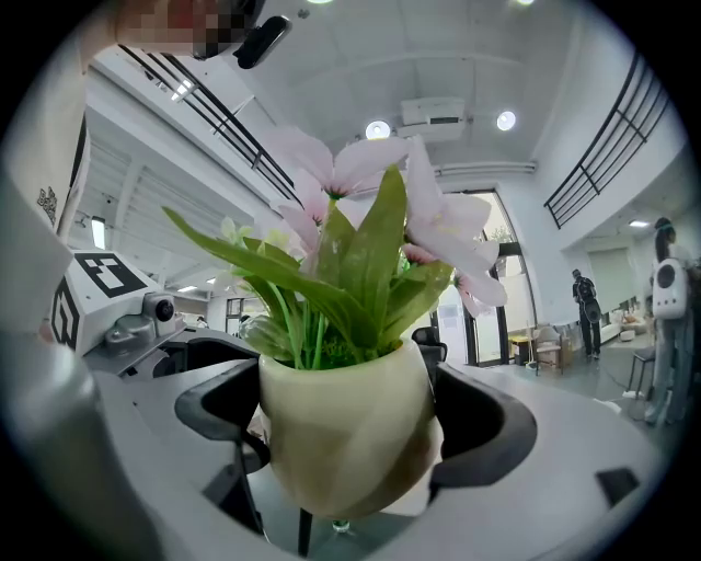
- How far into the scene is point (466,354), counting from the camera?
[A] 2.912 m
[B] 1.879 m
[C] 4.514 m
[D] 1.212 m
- A
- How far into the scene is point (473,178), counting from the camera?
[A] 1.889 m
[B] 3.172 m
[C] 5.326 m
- B
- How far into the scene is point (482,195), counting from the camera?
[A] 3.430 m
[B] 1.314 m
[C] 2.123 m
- A
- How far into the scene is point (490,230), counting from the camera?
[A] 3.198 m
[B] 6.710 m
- A
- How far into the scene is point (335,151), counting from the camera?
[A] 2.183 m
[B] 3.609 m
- B
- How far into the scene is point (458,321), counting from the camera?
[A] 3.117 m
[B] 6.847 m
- A
